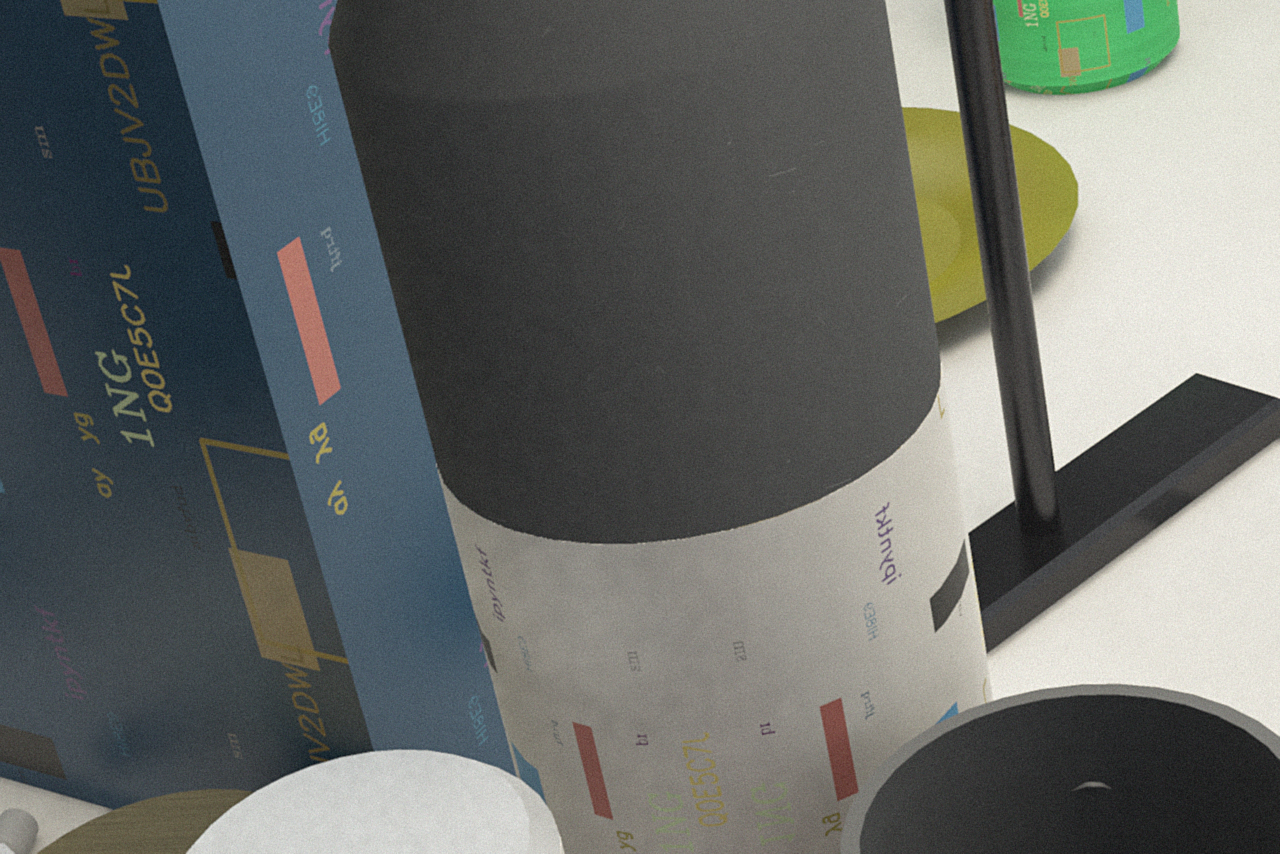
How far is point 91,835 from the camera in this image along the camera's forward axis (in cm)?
61.3

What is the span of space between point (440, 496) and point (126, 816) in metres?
0.099

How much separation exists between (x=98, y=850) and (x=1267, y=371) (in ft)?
1.121

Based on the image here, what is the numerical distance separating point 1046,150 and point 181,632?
1.180 feet

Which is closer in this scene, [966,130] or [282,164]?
[282,164]

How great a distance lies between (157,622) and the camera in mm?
629

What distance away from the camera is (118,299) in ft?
1.892

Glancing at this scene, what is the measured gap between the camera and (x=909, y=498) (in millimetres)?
460

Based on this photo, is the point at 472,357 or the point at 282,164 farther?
the point at 282,164

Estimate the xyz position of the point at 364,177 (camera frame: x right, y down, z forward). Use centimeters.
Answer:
(-4.4, -4.0, 44.7)

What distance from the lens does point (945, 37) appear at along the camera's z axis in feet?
3.287

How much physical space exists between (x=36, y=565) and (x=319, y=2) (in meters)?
0.161

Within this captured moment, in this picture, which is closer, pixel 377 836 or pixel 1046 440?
pixel 377 836

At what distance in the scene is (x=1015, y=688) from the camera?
2.152 ft

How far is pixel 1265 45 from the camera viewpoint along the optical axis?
944 mm

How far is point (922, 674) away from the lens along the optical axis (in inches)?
18.62

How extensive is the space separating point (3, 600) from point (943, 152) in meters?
0.362

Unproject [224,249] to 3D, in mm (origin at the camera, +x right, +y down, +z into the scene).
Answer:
(-81, -35, 550)

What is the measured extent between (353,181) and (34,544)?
5.00 inches

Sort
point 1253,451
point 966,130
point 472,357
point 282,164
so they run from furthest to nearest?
point 1253,451 > point 966,130 > point 282,164 > point 472,357

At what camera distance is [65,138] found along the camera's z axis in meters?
0.559

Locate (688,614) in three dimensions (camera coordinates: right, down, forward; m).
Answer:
(0.008, 0.030, 0.450)

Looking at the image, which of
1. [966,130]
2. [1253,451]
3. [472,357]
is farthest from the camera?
[1253,451]
